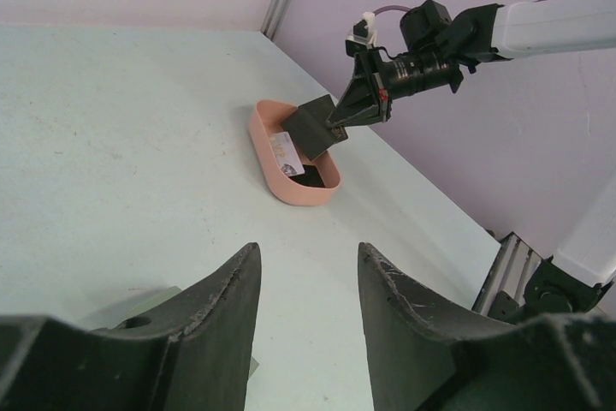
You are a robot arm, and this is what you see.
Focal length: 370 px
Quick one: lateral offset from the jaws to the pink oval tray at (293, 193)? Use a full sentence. The arm's lateral step to align the jaws with the pink oval tray at (293, 193) is 0.022 m to the left.
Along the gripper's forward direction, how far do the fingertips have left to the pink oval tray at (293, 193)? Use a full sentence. The forward offset of the pink oval tray at (293, 193) from the gripper's fingertips along the gripper's pointing direction is 0.241 m.
